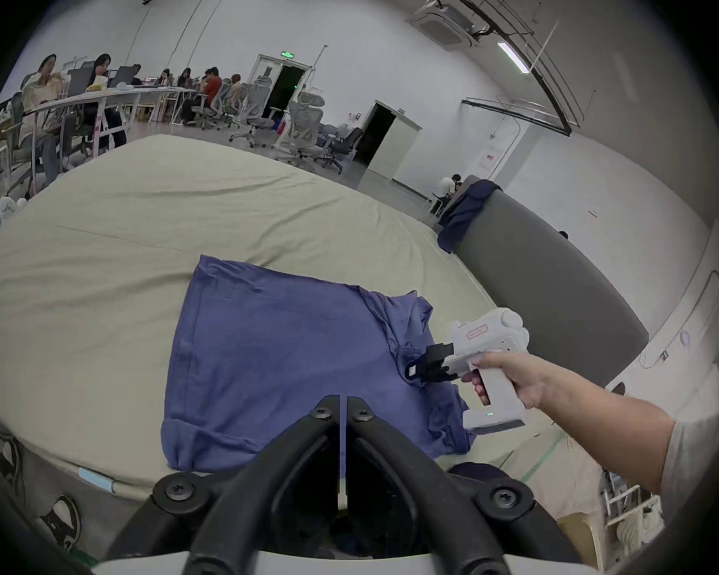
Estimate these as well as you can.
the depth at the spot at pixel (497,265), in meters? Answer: 1.121m
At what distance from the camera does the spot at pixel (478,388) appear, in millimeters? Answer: 312mm
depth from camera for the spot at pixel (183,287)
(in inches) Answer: 12.7in
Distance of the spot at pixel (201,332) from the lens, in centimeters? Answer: 29.0cm
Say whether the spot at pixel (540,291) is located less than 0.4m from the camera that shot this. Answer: No
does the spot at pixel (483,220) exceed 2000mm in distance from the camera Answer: No
